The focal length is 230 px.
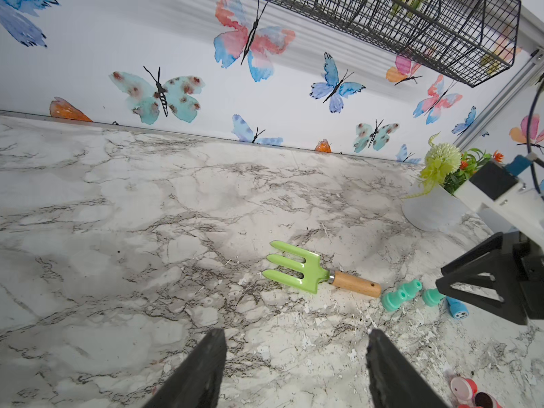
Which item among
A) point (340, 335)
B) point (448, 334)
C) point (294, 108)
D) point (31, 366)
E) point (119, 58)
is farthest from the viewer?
point (294, 108)

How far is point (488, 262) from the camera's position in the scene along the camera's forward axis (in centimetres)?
19.6

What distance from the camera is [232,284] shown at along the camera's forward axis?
32.5 cm

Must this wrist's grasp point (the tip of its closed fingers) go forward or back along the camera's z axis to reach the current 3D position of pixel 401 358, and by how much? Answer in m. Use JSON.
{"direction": "back", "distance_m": 0.028}

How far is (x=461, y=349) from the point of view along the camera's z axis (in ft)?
1.154

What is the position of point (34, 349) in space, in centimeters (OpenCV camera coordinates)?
(-22.6, 13.0, 24.0)

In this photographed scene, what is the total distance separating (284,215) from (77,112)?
41.0cm

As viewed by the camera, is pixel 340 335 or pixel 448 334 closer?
pixel 340 335

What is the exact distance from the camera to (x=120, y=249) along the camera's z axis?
318mm

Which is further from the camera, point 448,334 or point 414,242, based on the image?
point 414,242

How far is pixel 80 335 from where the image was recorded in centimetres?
25.4

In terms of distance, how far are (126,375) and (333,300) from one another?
0.266 metres

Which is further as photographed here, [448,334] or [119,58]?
[119,58]

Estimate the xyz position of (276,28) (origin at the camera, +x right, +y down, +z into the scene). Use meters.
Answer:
(0.011, -0.298, 0.420)

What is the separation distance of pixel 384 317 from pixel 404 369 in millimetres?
347

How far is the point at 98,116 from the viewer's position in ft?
1.515

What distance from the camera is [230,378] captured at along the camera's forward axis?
10.20 inches

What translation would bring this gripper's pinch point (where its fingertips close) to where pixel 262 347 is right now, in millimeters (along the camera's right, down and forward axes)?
(-19, 116, 192)

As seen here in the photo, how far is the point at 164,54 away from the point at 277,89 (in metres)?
0.212

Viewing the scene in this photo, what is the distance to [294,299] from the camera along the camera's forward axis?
13.11 inches

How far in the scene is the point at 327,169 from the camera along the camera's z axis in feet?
1.864

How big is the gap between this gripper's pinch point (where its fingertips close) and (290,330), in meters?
0.238

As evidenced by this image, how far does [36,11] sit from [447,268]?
63.2 centimetres

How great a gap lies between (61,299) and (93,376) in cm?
8.7

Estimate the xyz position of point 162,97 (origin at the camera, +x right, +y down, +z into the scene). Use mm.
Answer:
(-204, -189, 459)

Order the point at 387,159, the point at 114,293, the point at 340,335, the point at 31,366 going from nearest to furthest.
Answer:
the point at 31,366, the point at 114,293, the point at 340,335, the point at 387,159

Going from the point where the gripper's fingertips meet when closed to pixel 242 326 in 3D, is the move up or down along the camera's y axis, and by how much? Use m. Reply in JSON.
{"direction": "down", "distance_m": 0.095}
